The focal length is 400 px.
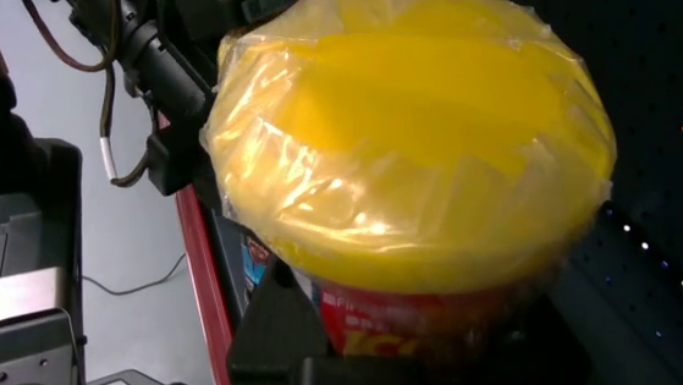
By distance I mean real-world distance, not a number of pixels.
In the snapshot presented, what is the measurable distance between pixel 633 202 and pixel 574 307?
9.6cm

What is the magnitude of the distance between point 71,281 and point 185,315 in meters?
0.824

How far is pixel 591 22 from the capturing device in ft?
0.974

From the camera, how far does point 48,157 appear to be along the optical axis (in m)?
0.513

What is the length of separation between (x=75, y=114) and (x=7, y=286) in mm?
1519

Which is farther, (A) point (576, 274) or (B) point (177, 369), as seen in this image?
(B) point (177, 369)

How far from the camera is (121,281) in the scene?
125.0 centimetres

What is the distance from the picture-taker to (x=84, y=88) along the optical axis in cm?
175.1

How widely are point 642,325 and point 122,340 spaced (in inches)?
49.59

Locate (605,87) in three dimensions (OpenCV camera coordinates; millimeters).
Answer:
(205, -81, 301)

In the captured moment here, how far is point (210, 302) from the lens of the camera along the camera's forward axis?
342 mm

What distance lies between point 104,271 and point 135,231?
15.2cm

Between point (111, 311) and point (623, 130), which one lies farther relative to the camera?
point (111, 311)

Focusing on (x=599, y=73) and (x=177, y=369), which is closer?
(x=599, y=73)

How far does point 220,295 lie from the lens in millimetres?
340

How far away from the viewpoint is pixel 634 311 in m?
0.310

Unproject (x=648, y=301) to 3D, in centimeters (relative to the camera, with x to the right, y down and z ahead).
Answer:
(23.4, 8.3, 29.9)

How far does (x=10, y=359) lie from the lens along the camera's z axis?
40.3 centimetres

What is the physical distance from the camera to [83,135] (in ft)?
5.241

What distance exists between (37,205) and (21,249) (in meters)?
0.057

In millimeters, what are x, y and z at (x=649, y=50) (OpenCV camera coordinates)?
(212, -98, 265)
